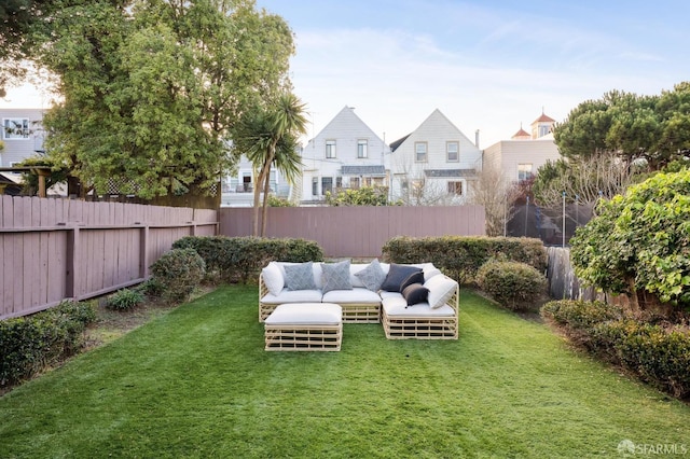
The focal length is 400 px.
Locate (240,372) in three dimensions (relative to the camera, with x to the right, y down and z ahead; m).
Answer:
(-1.02, 1.40, 3.95)

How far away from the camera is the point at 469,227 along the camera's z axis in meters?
12.6

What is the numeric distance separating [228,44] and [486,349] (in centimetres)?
1059

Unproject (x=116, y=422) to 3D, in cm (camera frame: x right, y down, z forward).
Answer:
(-165, 140, 292)

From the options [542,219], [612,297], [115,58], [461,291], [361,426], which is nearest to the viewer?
[361,426]

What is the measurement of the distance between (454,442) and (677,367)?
7.23ft

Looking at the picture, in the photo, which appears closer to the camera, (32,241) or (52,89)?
(32,241)

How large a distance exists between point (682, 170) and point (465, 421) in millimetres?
3800

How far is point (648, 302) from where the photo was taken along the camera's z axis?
4.67 m

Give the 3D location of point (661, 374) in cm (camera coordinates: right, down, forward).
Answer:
(277, 127, 354)

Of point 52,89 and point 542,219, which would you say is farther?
point 542,219

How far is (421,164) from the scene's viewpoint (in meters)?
21.8

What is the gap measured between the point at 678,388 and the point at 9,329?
5.75m

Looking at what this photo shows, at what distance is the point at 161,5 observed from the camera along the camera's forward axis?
11047 millimetres

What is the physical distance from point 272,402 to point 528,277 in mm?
4960

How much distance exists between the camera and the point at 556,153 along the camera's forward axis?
21.2 m

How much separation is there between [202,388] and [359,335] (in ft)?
7.44

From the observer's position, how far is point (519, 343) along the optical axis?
507 cm

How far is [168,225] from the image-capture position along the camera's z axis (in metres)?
8.73

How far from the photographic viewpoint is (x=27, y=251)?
489cm

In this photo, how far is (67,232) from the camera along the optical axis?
5.67 metres

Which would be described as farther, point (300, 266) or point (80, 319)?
point (300, 266)

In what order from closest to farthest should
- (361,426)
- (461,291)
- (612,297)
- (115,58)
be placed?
(361,426) < (612,297) < (461,291) < (115,58)
